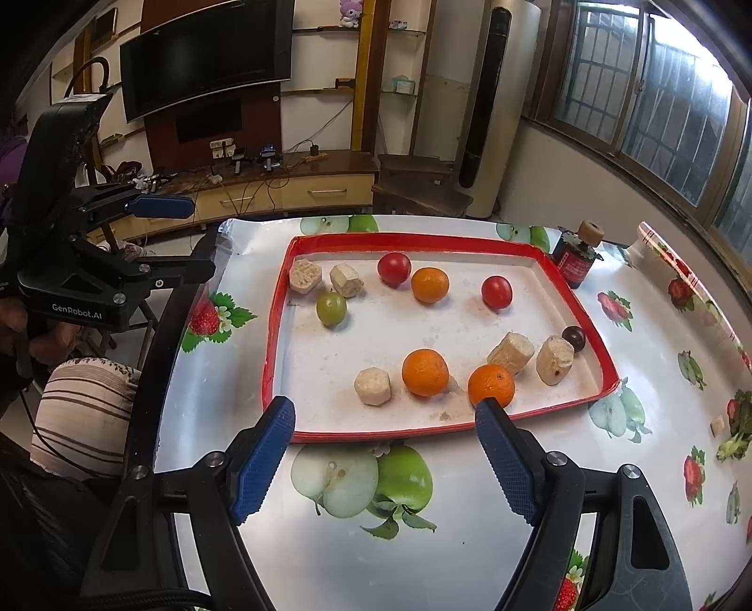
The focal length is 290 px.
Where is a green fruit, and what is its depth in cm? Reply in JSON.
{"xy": [331, 308], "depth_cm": 23.3}
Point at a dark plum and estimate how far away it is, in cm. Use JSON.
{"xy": [573, 339], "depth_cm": 24.3}
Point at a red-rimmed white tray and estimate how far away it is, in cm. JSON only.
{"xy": [278, 301], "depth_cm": 22.6}
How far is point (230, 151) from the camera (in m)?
1.564
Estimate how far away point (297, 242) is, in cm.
27.9
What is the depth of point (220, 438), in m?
0.169
